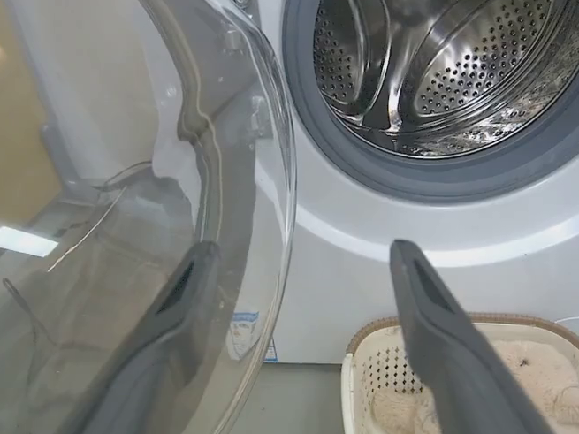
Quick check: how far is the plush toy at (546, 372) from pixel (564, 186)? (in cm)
21.0
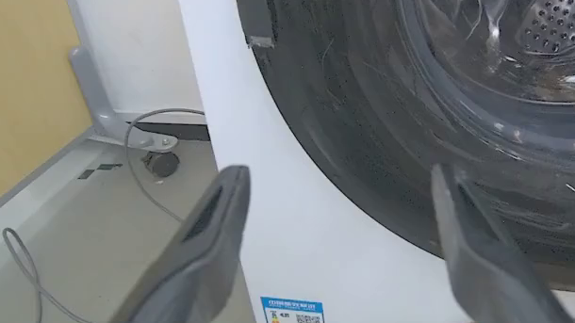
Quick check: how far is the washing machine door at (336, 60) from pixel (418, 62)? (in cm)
6.7
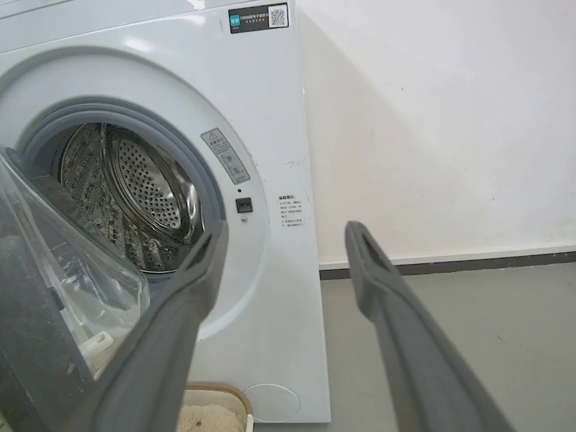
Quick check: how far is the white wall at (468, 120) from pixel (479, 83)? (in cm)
9.8
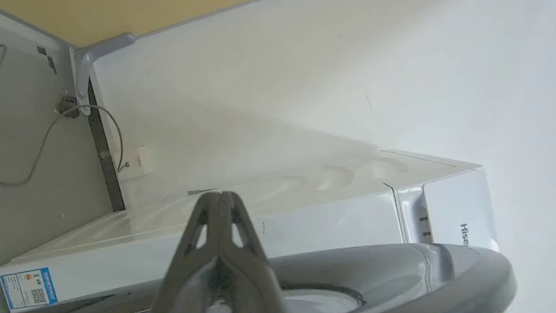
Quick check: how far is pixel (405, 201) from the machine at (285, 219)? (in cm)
17.7
